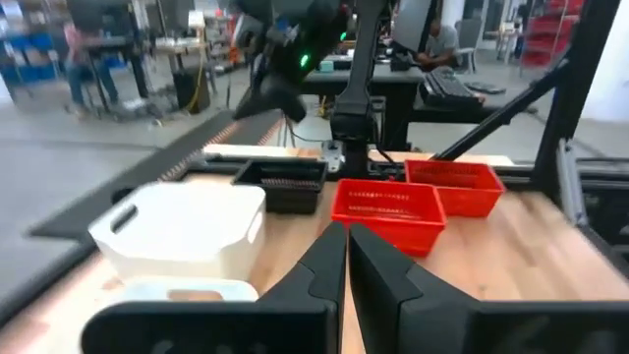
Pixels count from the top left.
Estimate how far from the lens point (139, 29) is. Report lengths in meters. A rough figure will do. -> About 4.04 meters.
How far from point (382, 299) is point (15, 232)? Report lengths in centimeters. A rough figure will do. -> About 281 centimeters.
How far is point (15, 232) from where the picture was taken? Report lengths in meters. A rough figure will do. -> About 2.04 meters.
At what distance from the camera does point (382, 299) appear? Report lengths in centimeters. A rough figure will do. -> About 7 centimeters.
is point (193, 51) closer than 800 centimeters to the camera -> Yes.
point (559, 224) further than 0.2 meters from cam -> Yes.
